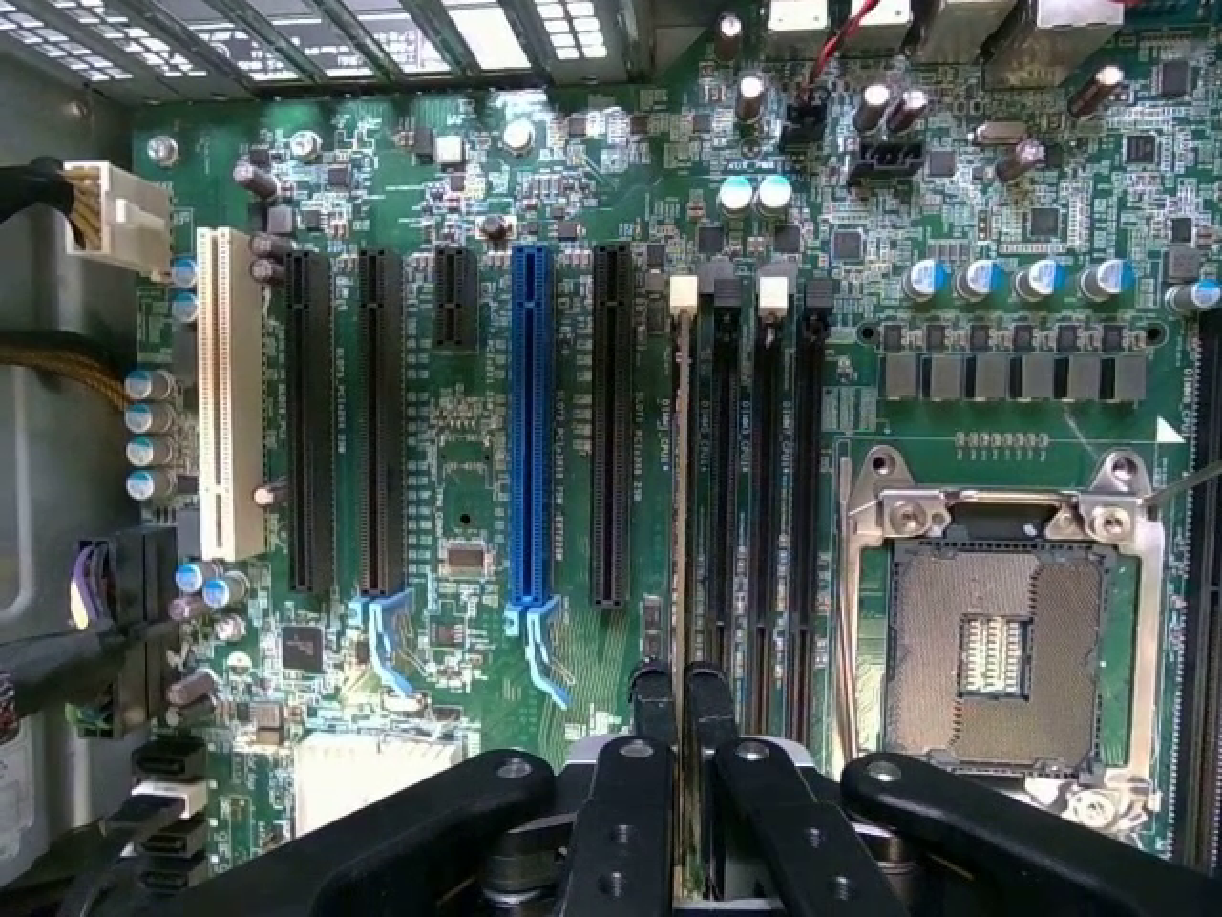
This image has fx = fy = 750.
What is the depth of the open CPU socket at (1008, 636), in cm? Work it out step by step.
True size ~ 7.6 cm
Opposite edges: (839, 633), (1157, 640)
Apparent size = sqrt((1157 - 839)**2 + (640 - 633)**2) = 318 px
Distance = focal length * true size / apparent size = 750 * 7.6 / 318 = 17.9 cm
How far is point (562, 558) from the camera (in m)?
0.20
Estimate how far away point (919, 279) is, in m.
0.18
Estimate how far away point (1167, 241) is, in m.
0.18
